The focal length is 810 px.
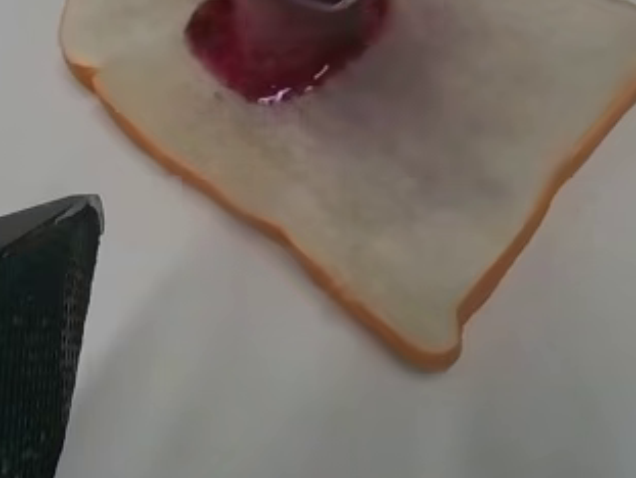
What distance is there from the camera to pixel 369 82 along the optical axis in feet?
0.598

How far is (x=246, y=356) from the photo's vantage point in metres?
0.166

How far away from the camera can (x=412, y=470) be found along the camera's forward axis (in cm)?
15.5

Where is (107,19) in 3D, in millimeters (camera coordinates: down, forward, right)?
(-55, 197, -53)

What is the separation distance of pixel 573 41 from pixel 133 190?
109mm

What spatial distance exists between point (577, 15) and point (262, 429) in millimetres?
122

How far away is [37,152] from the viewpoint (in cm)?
19.2

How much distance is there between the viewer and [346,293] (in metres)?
0.162

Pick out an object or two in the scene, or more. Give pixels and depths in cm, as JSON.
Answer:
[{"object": "blob", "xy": [266, 41], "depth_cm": 18.9}]

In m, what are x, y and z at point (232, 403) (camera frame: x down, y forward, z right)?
(0.032, 0.162, -0.017)

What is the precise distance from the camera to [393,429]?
0.159m

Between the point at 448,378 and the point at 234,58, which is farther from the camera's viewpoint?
the point at 234,58

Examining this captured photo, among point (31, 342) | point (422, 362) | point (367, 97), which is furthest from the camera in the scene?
point (367, 97)

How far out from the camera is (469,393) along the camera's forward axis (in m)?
0.162

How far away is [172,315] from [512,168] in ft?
0.255

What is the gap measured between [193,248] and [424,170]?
0.053 m

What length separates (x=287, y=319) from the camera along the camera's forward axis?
0.559ft
